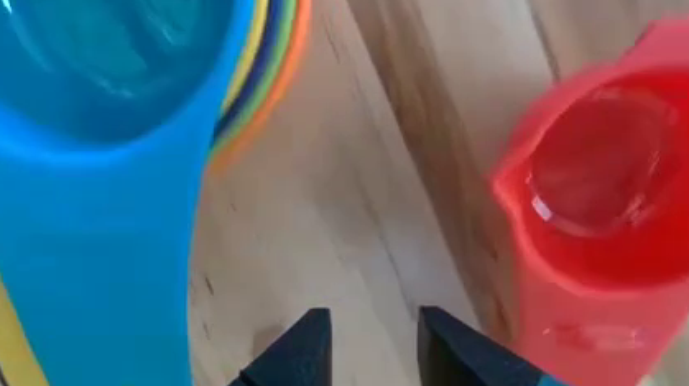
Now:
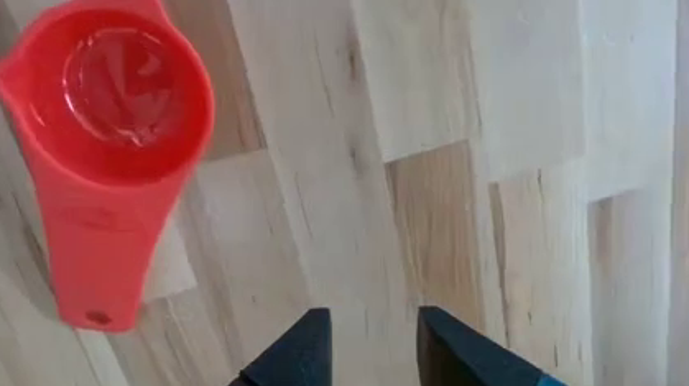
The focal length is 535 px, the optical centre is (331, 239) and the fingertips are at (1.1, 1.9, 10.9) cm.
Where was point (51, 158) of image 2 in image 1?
[544, 263]
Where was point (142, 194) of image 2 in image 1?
[656, 297]
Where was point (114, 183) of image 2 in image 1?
[609, 288]
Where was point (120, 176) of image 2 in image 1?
[617, 280]
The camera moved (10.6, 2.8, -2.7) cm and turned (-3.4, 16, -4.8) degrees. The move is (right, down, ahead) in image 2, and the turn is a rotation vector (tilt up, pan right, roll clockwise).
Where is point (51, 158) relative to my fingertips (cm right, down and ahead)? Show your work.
In image 1: (544, 263)
Lens distortion: small
Without the rotation = (544, 263) rotated by (3.4, -16, 4.8) degrees = (383, 241)
Parallax in x = 383 - 51 = 332 px
Pixels from centre = 383 - 331 = 52 px
Depth = (focal length * move right - pixels from centre * move ahead) / parallax = (535 * 10.6 - 52 * (-2.7)) / 332 = (5671 - (-140.4)) / 332 = 5811.4 / 332 = 17.5 cm
Right of the camera = (x - centre x) * depth / focal length = (51 - 331) * 17.5 / 535 = -9.2 cm
Down from the camera = (y - centre y) * depth / focal length = (158 - 239) * 17.5 / 535 = -2.6 cm
Offset = (right, down, depth) - fingertips = (-9.2, -2.6, 17.5) - (1.1, 1.9, 10.9) = (-10.3, -4.5, 6.6) cm
Is that point where the fingertips would close? no
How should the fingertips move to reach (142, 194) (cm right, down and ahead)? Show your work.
In image 1: (656, 297)
Lens distortion: small
Without the rotation = (656, 297) rotated by (3.4, -16, 4.8) degrees = (472, 278)
Parallax in x = 472 - 142 = 330 px
Pixels from centre = 472 - 331 = 141 px
Depth = (focal length * move right - pixels from centre * move ahead) / parallax = (535 * 10.6 - 141 * (-2.7)) / 330 = (5671 - (-380.7)) / 330 = 6051.7 / 330 = 18.3 cm
Right of the camera = (x - centre x) * depth / focal length = (142 - 331) * 18.3 / 535 = -6.5 cm
Down from the camera = (y - centre y) * depth / focal length = (194 - 239) * 18.3 / 535 = -1.5 cm
Offset = (right, down, depth) - fingertips = (-6.5, -1.5, 18.3) - (1.1, 1.9, 10.9) = (-7.6, -3.4, 7.4) cm
Is that point where the fingertips would close? no
